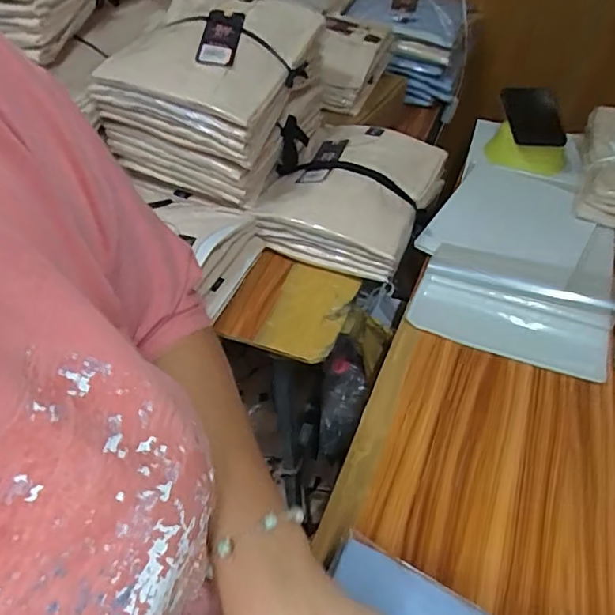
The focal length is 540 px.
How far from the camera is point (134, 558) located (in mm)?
204

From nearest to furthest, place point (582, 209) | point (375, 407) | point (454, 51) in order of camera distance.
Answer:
point (375, 407), point (582, 209), point (454, 51)

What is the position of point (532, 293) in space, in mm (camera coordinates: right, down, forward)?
(286, -18, 692)

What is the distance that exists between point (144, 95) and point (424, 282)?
424mm

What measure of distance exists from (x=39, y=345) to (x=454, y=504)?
0.465 m

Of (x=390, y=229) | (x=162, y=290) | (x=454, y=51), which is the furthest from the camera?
(x=454, y=51)

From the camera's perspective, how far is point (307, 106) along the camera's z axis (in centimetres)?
82.9

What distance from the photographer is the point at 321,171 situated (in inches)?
30.26

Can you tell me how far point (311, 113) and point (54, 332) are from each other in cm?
73.8

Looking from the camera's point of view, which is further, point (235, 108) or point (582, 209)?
point (582, 209)

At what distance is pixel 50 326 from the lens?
190 millimetres

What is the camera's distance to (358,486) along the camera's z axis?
0.538 meters

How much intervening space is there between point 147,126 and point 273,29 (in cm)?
20.5

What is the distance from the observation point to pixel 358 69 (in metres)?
0.894

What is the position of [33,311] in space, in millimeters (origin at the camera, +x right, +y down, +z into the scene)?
(-93, 1, 185)

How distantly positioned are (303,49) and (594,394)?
0.542 m

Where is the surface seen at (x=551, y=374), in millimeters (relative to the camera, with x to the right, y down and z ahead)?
(282, 77, 629)

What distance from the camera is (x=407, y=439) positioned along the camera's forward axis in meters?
0.578

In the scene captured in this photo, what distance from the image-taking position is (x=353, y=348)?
0.873m

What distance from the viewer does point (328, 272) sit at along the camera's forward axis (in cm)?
74.4

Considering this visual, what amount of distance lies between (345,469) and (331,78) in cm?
61.8

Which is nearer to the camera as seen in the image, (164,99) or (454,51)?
(164,99)

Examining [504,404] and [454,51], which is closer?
[504,404]
